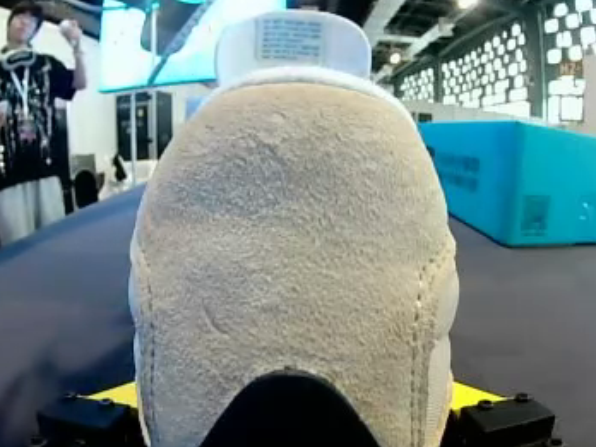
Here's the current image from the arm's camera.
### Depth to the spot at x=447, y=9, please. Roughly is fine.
It's roughly 5.27 m from the lens.

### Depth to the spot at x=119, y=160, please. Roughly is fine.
It's roughly 3.95 m from the lens.

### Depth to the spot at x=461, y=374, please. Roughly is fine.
It's roughly 0.16 m from the lens.

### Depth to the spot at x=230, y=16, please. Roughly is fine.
It's roughly 1.61 m from the lens.

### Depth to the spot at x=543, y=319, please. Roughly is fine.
It's roughly 0.20 m from the lens.

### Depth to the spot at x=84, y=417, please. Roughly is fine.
It's roughly 0.07 m from the lens.

